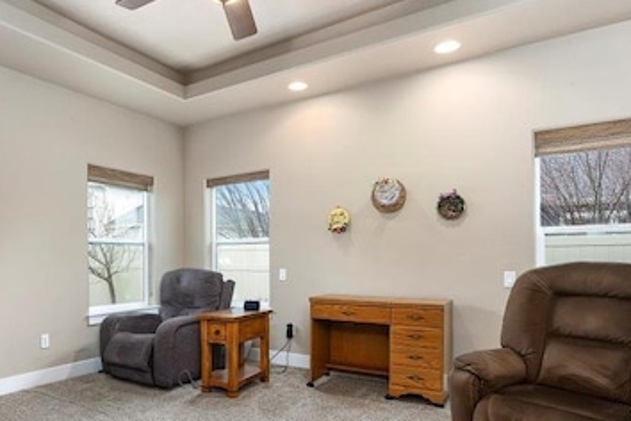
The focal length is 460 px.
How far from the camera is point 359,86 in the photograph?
188 inches

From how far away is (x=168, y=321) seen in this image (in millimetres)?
3891

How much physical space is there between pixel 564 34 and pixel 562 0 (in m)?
0.59

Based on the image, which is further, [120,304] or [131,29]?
[120,304]

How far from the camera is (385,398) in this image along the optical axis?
3.79 m

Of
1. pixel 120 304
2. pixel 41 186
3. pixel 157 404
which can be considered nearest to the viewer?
pixel 157 404

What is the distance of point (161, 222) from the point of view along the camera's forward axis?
207 inches

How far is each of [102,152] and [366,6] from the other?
286cm

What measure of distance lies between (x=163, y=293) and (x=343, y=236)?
1.96 metres

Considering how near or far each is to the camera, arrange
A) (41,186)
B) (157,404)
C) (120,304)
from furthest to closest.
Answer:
(120,304), (41,186), (157,404)

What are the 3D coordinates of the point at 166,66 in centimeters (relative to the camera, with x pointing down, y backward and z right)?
(-144, -466, -155)

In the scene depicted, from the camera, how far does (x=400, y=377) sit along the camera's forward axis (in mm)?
3769

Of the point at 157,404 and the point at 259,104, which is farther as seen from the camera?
the point at 259,104

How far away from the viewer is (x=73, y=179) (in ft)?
14.0

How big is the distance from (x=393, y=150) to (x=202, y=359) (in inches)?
102

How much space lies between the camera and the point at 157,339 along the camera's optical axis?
376 centimetres

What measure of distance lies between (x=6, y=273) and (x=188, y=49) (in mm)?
2627

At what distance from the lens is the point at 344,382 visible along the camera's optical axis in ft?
13.8

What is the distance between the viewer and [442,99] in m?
4.40

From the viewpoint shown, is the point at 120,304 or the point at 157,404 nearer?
the point at 157,404

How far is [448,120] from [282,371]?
2.79 metres

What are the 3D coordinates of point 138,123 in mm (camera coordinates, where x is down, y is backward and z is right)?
(-971, -5072, -2039)

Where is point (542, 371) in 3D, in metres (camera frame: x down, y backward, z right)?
(0.88, -2.65, 1.19)
